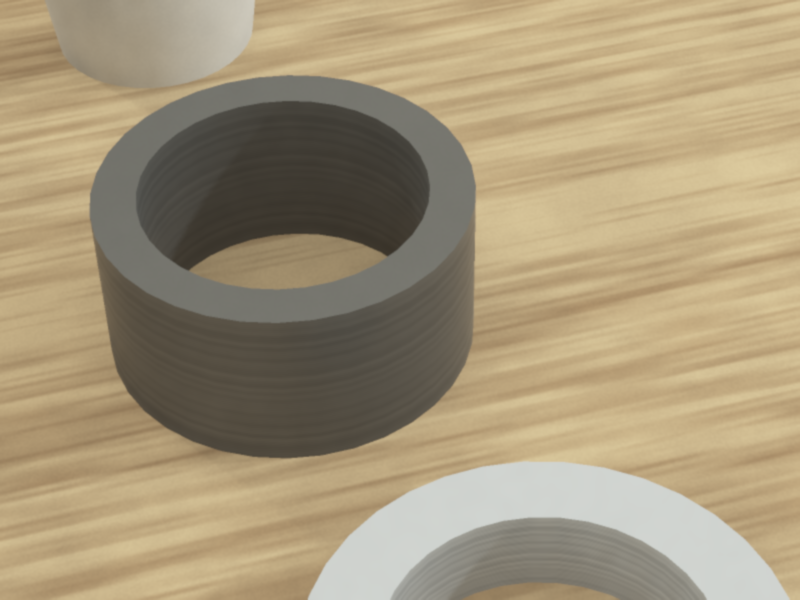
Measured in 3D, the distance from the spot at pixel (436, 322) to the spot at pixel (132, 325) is 77 millimetres.
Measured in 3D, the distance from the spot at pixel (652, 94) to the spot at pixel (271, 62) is 123 millimetres.
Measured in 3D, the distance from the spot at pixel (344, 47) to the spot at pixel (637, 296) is 147 millimetres.
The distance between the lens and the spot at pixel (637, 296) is 527 millimetres.
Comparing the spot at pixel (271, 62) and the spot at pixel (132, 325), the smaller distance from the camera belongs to the spot at pixel (132, 325).
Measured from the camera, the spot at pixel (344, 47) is 616 millimetres away.
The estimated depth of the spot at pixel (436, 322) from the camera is 478 millimetres.
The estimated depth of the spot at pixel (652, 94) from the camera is 595 millimetres.
